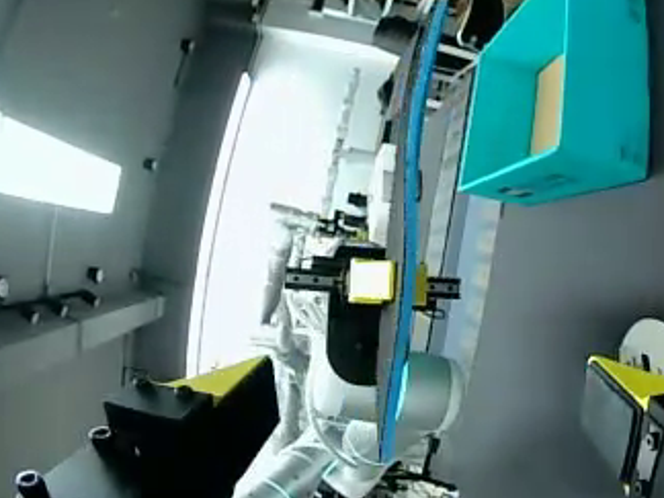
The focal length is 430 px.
Prompt: Tell me the distance from the viewpoint to the point at 150,302. Answer in millimetres. Digits only.
Response: 4605

Prompt: Need to know if the point at 507,441 is further from the camera than the point at 333,66.
Response: No.

Prompt: From the camera's point of view, is the point at 564,324 more than 300 millimeters away?
Response: Yes.

Prompt: Which lies at a shorter distance from the camera: the point at 597,265 or the point at 587,146?
Response: point at 587,146

Prompt: Give me the depth of the point at 408,9. Answer in millimetres. Digits only.
Response: 4436

